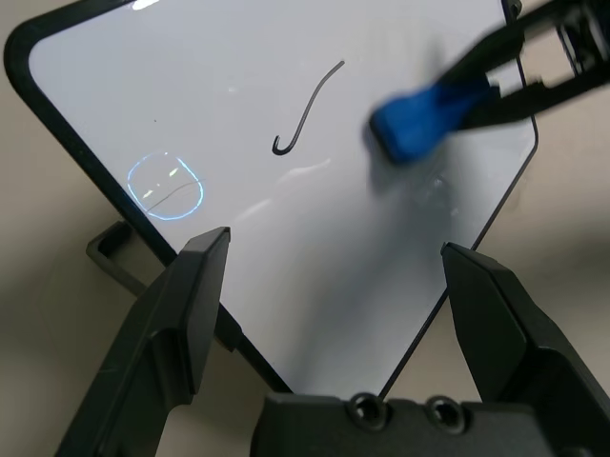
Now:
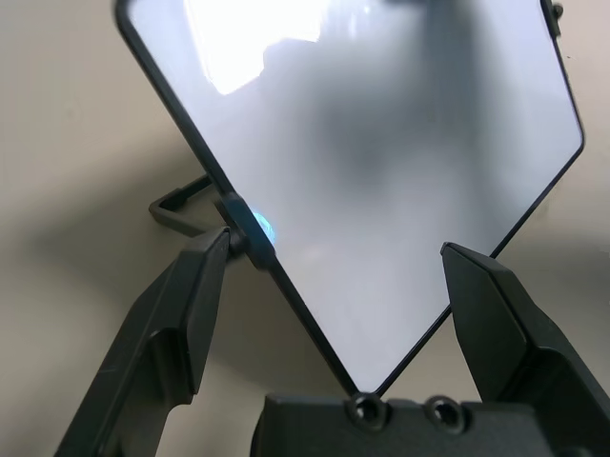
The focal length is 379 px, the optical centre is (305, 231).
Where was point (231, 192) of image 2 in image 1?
moved
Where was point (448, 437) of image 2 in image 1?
on the gripper
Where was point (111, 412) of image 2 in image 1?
on the gripper
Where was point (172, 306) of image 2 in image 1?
on the gripper
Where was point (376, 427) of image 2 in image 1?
on the gripper
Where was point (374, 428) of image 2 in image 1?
on the gripper
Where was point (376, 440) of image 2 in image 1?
on the gripper
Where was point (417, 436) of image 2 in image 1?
on the gripper
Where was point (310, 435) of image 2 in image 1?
on the gripper
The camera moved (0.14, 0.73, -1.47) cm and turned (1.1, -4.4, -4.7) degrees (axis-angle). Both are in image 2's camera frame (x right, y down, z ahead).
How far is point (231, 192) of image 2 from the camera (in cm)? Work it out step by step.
Match in image 1: it moved, so can't triangulate
Depth ≈ 13.6 cm
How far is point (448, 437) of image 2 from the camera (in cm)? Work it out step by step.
Match in image 1: it moves with the camera, so can't triangulate
Depth ≈ 5.6 cm
